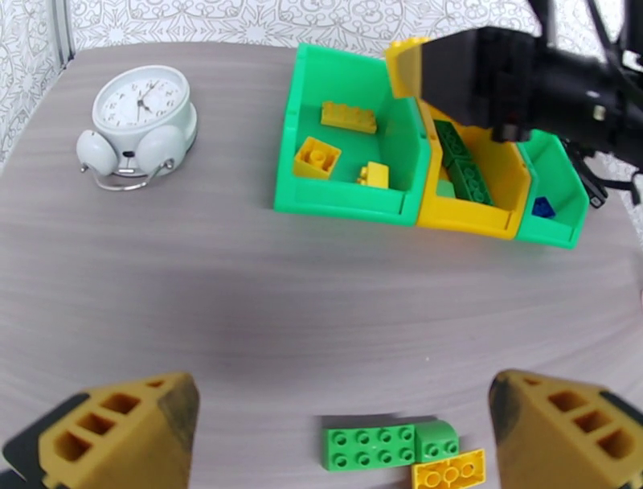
**A shout from the camera bounces off each object. Which of the white alarm clock or the yellow lego located at x=342, y=116 sends its echo back quicker?**
the white alarm clock

**Pushing the white alarm clock in a straight line until it touches the yellow lego located at x=342, y=116: which way does the white alarm clock travel in the camera's view, left or right?**
right

**If the white alarm clock is ranked as more distant from the camera than the yellow lego located at x=342, y=116, is that ranking correct or wrong?**
wrong

**To give the white alarm clock more sideways clearance from the green brick located at x=356, y=449, which way should the white alarm clock be slid in the image, right or left?**
left

**The yellow bin located at x=501, y=163 would end up on which side, left or right, if the picture were turned through 360°?**
right

